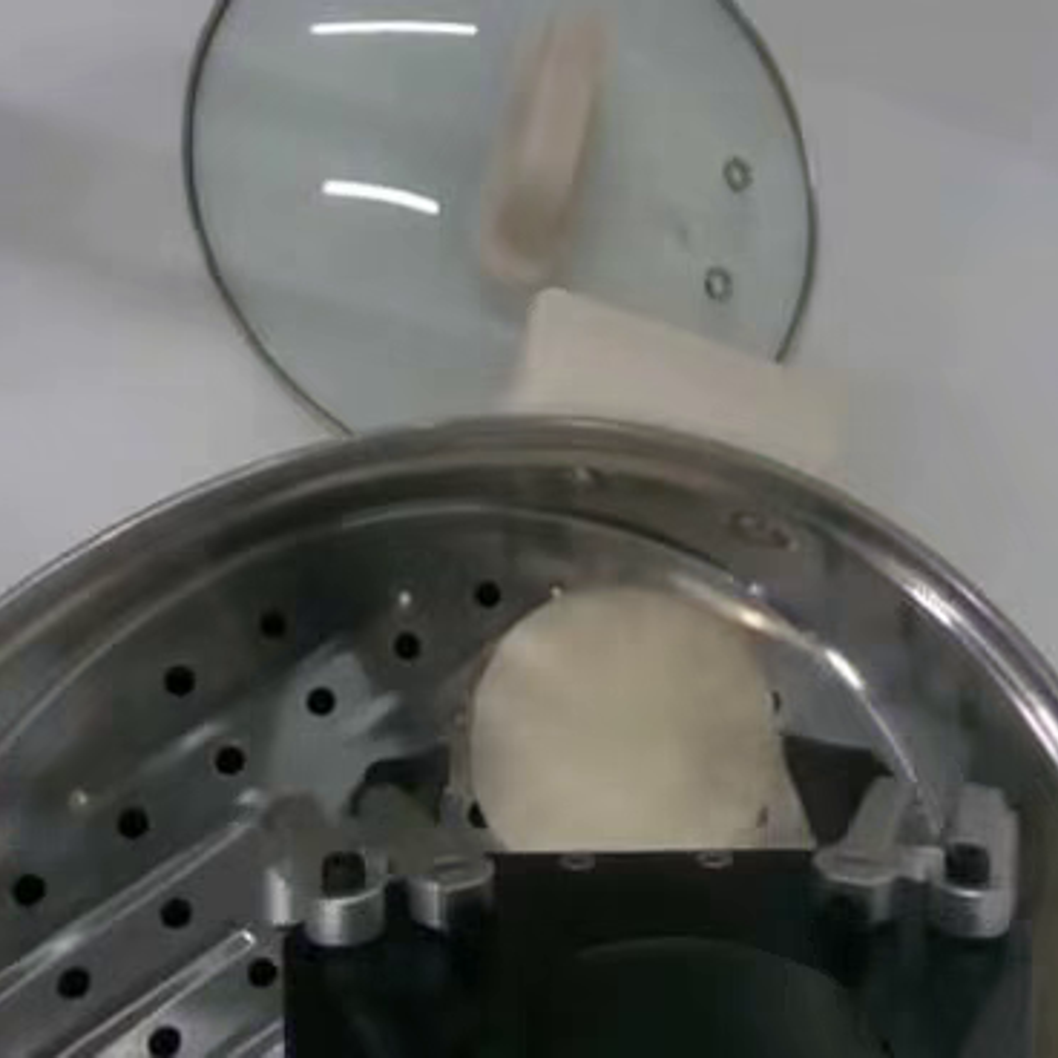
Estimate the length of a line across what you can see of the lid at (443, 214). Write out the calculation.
Physical size: about 28.2 cm
Endpoints: (194, 214), (812, 214)
Size in pixels = 812 - 194 = 618 px
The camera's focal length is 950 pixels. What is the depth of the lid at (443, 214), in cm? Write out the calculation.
Depth = focal length * physical size / size in pixels = 950 * 28.2 / 618 = 43.3 cm
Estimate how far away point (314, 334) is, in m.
0.393
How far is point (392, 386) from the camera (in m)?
0.397
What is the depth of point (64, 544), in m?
0.360
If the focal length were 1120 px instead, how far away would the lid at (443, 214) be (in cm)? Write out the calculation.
Depth = focal length * physical size / size in pixels = 1120 * 28.2 / 618 = 51.1 cm
